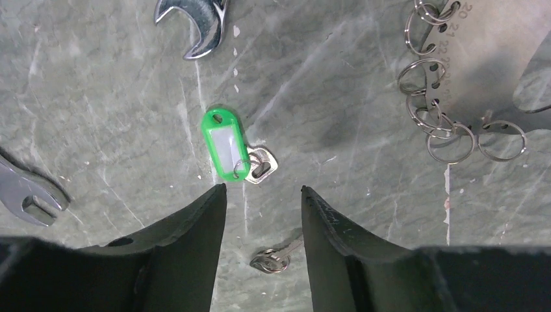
The estimated depth of the spot at pixel (x=493, y=178) from the camera is 6.8 inches.
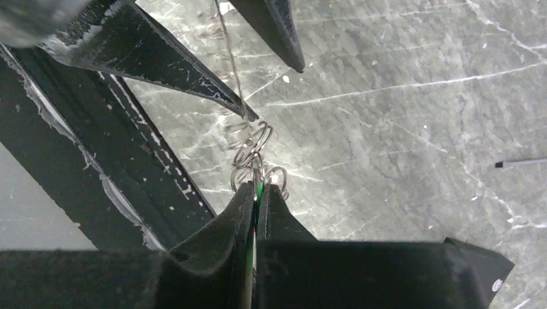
The estimated depth of the spot at pixel (x=295, y=281) from the camera is 1.3 inches.
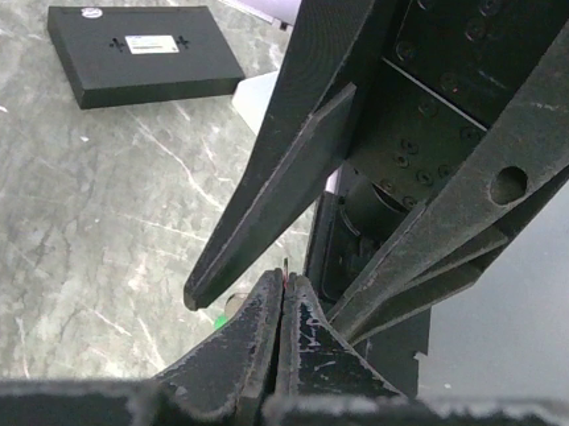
The estimated depth of the spot at pixel (x=318, y=164) from the camera is 6.6 inches.
